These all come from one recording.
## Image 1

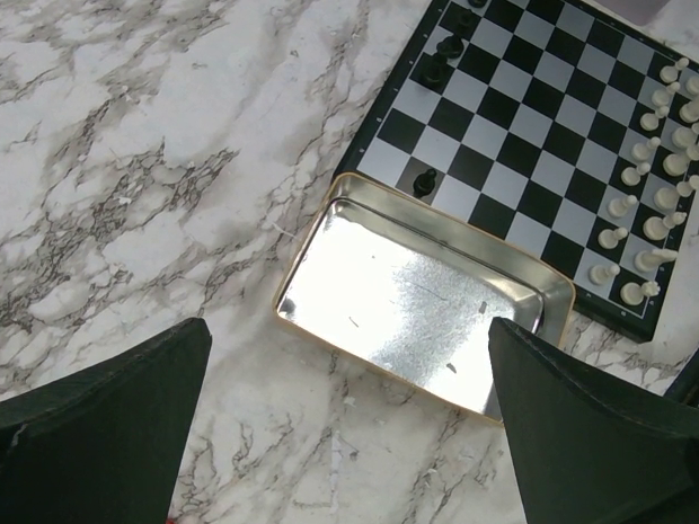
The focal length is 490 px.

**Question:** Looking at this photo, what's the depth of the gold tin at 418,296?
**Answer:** about 37.4 cm

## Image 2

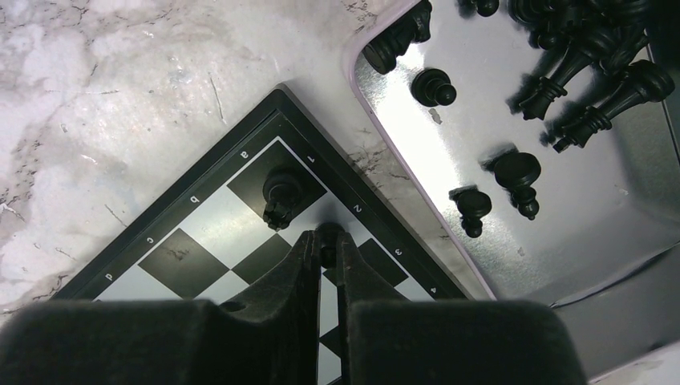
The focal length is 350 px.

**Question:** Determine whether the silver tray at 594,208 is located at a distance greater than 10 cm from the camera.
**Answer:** yep

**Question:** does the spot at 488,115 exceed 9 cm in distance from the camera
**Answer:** yep

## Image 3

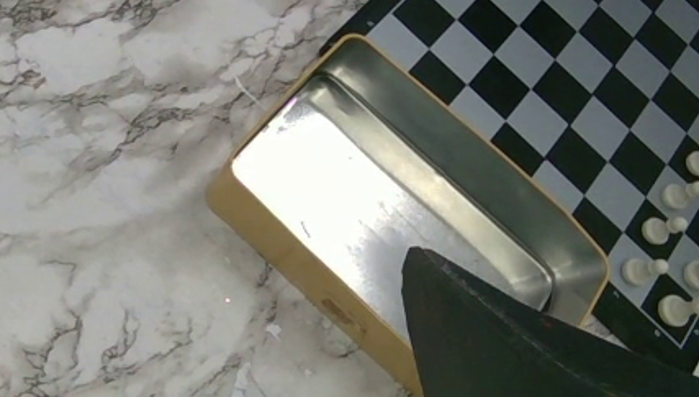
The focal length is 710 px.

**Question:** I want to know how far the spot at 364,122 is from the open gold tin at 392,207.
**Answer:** about 5.3 cm

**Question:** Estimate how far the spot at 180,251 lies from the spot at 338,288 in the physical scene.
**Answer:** about 8.4 cm

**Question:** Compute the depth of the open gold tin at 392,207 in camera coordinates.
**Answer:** about 41.8 cm

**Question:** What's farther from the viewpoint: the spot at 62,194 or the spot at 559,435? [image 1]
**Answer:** the spot at 62,194

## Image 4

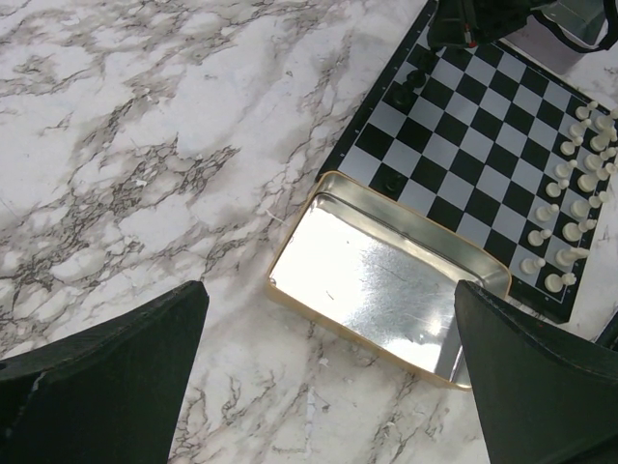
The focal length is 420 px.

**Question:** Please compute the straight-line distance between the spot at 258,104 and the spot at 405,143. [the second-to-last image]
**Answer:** about 9.0 cm

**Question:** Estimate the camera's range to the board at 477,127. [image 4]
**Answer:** about 43.7 cm

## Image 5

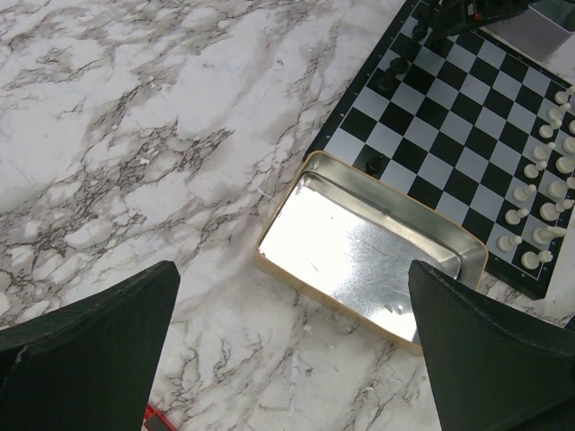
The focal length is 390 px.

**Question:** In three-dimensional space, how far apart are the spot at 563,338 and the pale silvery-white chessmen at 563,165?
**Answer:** about 44.2 cm

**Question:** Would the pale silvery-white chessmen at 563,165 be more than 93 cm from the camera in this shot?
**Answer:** nope

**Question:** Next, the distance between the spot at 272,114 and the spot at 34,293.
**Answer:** about 27.5 cm

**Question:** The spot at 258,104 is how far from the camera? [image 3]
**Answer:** about 40.6 cm

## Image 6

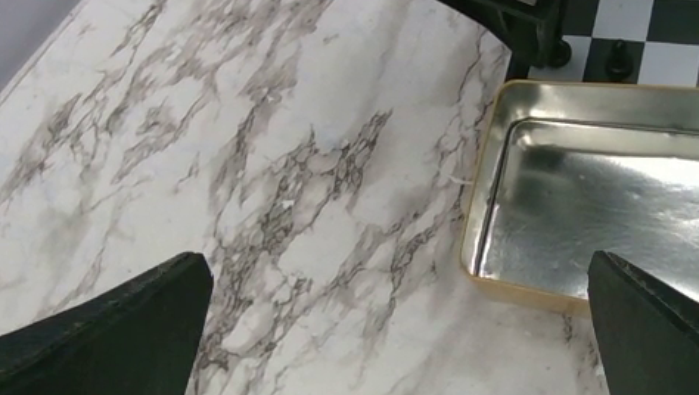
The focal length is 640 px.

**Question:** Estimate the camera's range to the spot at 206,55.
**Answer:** about 51.3 cm

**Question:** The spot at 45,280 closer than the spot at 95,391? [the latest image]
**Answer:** nope

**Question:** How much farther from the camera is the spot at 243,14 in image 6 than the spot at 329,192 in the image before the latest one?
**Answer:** 12.0 cm

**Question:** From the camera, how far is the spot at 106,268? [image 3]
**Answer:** about 34.6 cm

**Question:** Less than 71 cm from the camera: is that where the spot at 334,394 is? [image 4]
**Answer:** yep

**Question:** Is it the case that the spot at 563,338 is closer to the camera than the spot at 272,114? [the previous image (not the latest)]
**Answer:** yep

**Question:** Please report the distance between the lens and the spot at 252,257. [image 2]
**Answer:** about 16.8 cm

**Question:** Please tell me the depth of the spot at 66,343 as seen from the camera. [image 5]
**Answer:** about 8.2 cm

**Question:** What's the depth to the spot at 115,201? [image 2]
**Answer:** about 17.1 cm

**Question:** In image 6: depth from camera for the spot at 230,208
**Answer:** about 45.1 cm

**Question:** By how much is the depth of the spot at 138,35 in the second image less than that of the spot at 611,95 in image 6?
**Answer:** 18.7 cm

